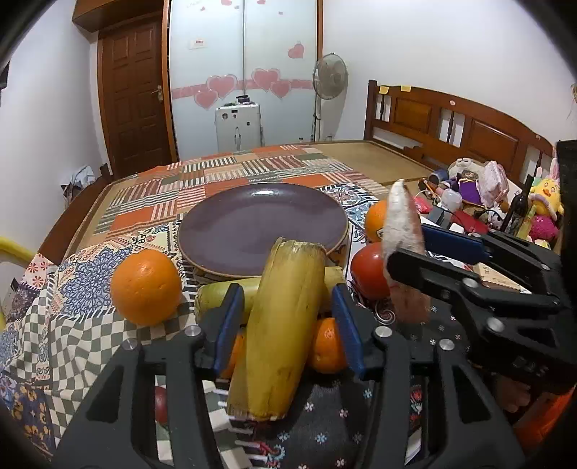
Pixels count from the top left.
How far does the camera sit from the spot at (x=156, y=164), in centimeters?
The camera is 223.3 centimeters from the spot at (x=156, y=164).
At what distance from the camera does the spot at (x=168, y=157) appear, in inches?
About 88.6 inches.
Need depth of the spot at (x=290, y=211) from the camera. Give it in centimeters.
I'd estimate 29.0 centimeters.
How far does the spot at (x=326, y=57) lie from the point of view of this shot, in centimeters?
136.3 centimeters or so.
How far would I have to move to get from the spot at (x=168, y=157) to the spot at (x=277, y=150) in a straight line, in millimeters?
Somewhere around 1731 millimeters.
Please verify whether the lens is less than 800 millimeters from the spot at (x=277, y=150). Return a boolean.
false
